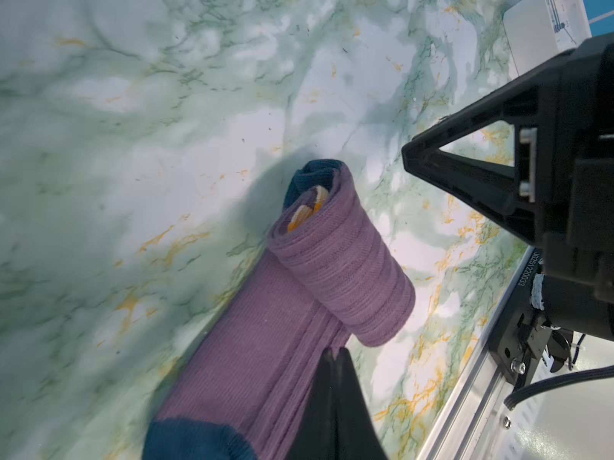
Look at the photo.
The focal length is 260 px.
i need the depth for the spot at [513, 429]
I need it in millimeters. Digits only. 245
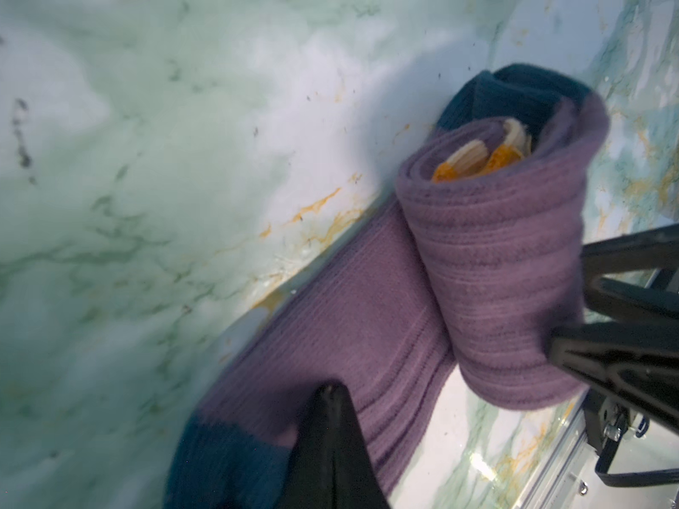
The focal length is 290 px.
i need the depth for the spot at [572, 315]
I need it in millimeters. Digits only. 87
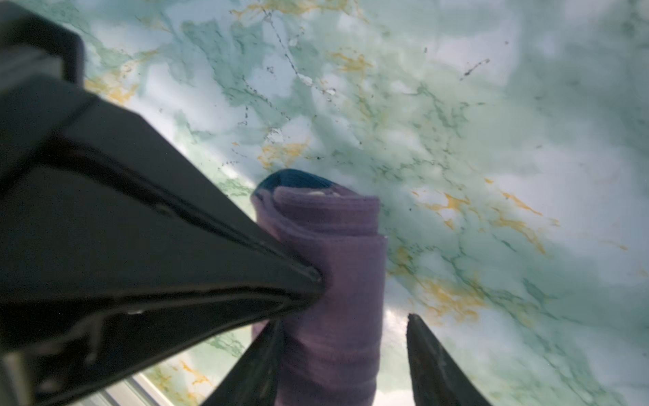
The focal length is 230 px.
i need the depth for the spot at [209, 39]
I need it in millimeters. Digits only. 152
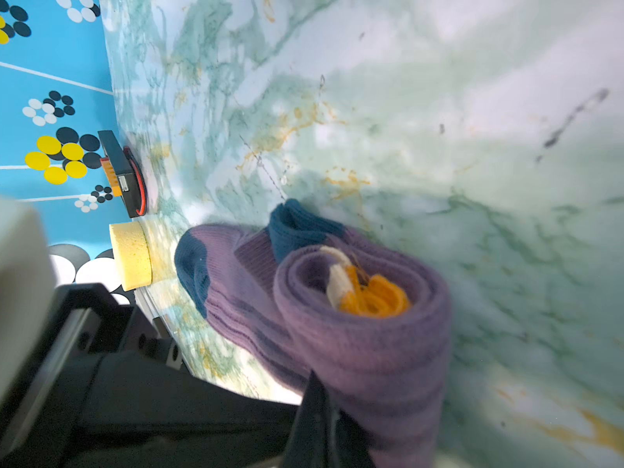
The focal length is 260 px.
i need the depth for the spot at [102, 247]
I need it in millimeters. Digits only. 545
